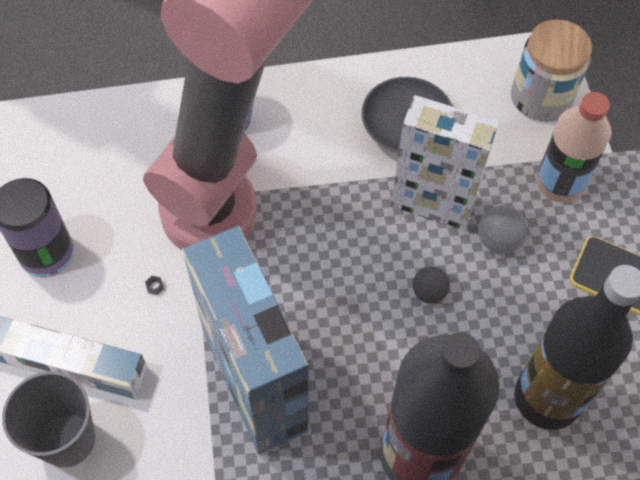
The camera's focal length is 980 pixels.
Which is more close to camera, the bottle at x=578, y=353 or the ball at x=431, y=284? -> The bottle.
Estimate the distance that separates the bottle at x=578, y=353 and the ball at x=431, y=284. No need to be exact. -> 24cm.
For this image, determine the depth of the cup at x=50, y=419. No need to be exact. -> 105cm.
